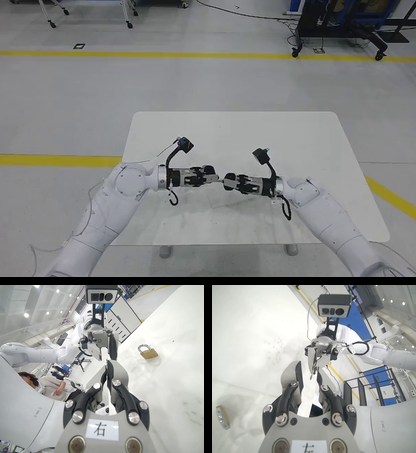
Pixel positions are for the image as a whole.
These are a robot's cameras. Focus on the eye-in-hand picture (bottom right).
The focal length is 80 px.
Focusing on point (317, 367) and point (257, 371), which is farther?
point (257, 371)

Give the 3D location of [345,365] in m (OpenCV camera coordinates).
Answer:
(1.272, -0.128, 2.819)

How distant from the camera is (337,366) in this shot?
90.21 inches

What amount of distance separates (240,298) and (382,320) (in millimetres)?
6291

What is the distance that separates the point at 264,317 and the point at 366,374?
14.791 ft

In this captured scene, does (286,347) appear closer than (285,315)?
Yes

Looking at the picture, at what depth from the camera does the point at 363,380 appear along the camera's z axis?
3.66m

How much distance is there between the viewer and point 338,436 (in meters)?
0.05

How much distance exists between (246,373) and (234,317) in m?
0.17

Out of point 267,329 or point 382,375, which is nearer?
point 267,329

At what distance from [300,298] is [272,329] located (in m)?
2.55

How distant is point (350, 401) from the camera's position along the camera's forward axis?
1941mm

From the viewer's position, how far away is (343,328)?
308 mm

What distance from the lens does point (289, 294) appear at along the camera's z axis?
45.4cm

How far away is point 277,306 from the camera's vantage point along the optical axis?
1.135ft

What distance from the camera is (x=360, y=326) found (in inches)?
96.17

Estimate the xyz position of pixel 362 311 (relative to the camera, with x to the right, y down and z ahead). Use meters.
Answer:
(1.563, -1.754, 2.197)
